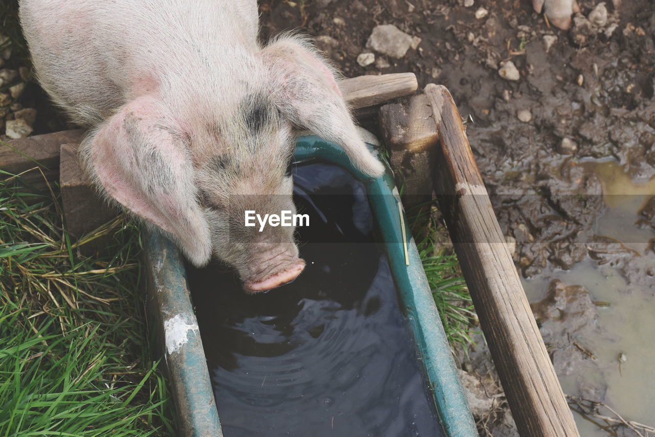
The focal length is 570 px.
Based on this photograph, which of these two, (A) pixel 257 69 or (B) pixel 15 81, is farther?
(B) pixel 15 81

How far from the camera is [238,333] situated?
7.53 ft

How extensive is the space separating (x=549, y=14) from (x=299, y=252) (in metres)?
2.23

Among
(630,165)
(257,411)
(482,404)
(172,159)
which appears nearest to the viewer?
(172,159)

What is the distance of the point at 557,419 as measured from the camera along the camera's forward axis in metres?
1.83

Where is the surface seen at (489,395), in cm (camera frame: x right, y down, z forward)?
(76, 83, 267)

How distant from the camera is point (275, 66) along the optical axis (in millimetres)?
2113

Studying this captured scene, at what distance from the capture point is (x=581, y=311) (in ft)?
9.41

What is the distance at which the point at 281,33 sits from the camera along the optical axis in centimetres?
322

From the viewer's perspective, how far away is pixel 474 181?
7.59 ft

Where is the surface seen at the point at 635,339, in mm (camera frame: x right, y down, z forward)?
(1524, 600, 2824)

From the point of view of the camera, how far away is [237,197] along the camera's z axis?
6.61 ft

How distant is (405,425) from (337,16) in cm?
237

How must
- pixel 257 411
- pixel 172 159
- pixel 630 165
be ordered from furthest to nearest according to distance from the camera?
pixel 630 165
pixel 257 411
pixel 172 159

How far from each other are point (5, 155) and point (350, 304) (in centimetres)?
154

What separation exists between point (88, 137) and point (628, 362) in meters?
2.66

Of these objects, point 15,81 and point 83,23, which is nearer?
point 83,23

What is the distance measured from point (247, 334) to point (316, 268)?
408mm

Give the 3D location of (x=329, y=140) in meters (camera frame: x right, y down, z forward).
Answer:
(0.01, -0.28, 2.06)

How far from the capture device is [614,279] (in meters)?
2.96

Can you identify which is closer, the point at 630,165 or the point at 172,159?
the point at 172,159

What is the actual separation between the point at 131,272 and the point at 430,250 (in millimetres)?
1437

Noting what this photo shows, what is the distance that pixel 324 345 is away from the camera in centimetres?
229
